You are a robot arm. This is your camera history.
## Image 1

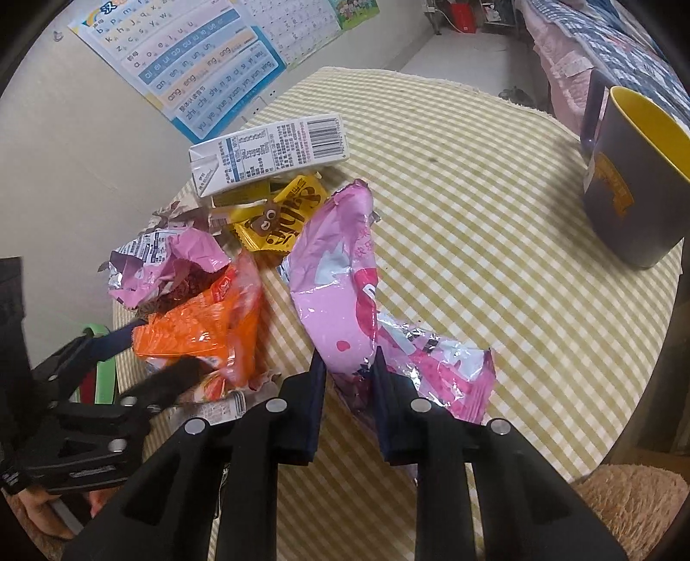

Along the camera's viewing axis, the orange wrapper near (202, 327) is 14 cm out.
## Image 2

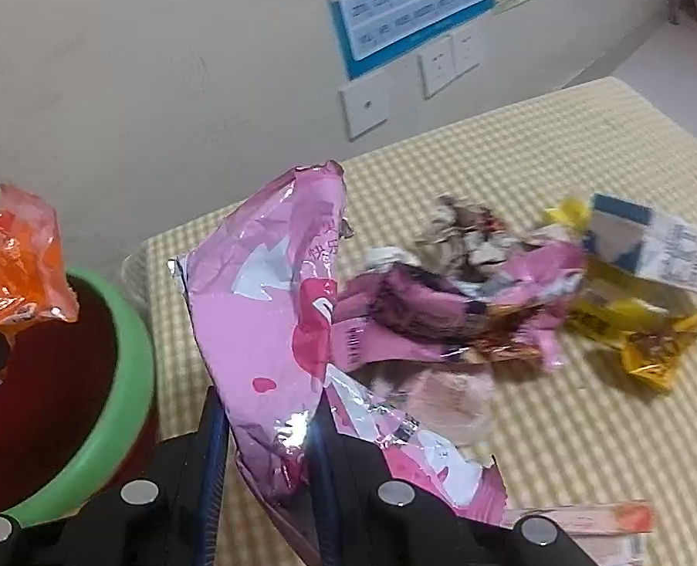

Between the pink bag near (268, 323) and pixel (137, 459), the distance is 22 cm.
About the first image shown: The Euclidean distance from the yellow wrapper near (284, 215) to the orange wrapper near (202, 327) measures 9 cm.
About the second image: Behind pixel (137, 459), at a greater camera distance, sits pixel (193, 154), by 28 cm.
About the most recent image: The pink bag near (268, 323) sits 12 cm from the camera.
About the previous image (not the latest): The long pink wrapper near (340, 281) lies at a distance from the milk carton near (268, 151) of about 11 cm.
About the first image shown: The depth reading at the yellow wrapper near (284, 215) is 17 cm.
